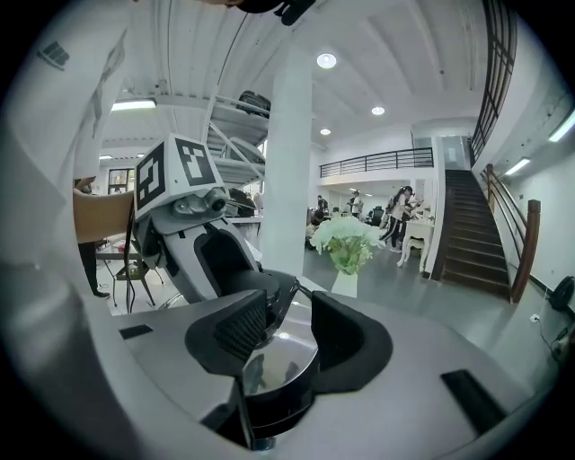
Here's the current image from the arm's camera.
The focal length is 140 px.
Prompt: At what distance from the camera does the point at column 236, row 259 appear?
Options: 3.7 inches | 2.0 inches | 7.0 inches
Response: 7.0 inches

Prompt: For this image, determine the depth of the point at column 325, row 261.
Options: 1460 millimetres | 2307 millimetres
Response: 2307 millimetres

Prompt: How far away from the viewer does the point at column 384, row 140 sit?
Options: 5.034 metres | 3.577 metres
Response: 5.034 metres

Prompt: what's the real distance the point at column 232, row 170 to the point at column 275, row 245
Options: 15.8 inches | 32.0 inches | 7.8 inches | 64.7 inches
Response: 32.0 inches

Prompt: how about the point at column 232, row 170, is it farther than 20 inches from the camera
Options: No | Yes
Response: Yes

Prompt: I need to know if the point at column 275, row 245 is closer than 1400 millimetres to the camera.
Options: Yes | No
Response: Yes

